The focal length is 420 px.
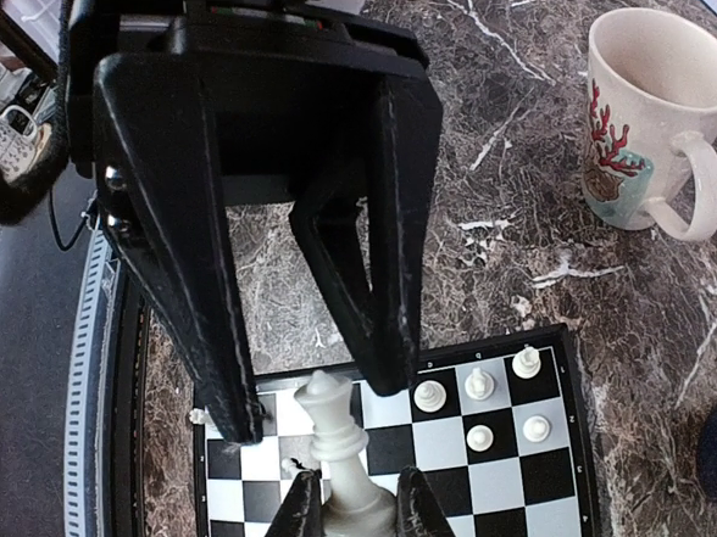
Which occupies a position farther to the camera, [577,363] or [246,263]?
[246,263]

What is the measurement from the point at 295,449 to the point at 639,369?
0.786 feet

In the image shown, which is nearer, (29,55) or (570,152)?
(570,152)

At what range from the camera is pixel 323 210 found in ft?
0.424

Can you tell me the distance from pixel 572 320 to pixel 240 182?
23.5 cm

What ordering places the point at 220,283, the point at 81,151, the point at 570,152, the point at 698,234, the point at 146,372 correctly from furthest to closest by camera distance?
the point at 146,372 → the point at 570,152 → the point at 698,234 → the point at 81,151 → the point at 220,283

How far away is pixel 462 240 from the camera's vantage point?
1.014 feet

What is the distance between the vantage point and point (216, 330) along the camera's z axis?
7.3 centimetres

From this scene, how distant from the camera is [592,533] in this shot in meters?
0.186

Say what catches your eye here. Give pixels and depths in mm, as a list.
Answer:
- white queen (340,459): 79 mm

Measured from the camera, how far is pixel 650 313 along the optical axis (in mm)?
242

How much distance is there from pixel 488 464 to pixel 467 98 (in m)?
0.315

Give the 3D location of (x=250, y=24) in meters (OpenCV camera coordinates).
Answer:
(-0.025, -0.056, 0.083)

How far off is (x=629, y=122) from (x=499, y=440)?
197 millimetres

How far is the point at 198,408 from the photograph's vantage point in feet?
0.885

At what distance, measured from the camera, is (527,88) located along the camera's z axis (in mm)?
351

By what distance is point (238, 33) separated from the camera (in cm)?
8.0

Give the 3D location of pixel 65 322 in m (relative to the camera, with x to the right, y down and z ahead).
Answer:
(-0.351, 0.062, 0.413)
